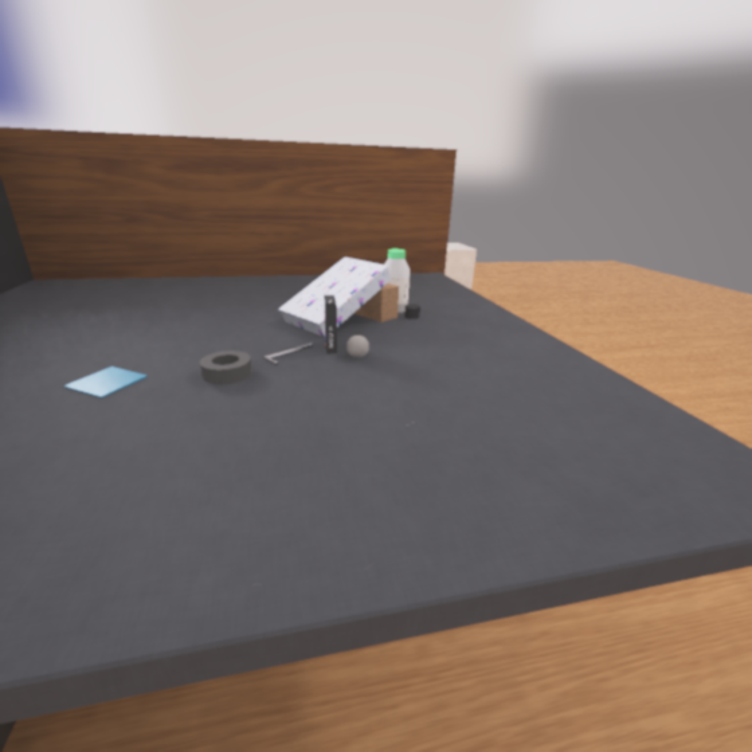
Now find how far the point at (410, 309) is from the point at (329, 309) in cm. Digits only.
21.5
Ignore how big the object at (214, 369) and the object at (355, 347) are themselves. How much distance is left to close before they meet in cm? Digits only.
12.6
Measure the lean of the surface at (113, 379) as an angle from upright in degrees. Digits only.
90
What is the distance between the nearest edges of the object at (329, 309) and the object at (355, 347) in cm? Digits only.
1.6
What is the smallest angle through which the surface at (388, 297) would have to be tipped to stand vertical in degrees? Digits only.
0
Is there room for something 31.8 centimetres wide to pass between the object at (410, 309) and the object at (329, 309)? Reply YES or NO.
NO.
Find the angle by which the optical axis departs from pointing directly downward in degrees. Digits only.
65
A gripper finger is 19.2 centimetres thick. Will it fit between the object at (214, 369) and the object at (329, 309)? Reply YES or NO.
NO.
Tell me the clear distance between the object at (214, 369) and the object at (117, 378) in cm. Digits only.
6.3
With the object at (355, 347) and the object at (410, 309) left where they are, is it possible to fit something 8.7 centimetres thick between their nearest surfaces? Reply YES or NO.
YES.
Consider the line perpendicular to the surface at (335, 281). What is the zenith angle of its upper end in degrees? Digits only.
25
